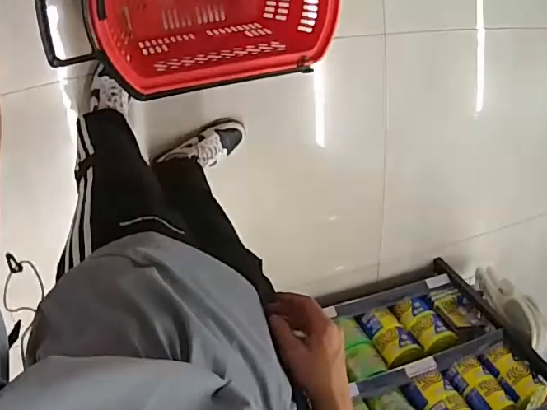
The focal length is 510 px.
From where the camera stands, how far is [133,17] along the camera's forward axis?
109.4cm

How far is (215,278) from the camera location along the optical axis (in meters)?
0.512

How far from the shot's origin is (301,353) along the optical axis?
52.4cm

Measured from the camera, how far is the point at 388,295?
1.658 m

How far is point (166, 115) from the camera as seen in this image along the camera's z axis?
4.277ft
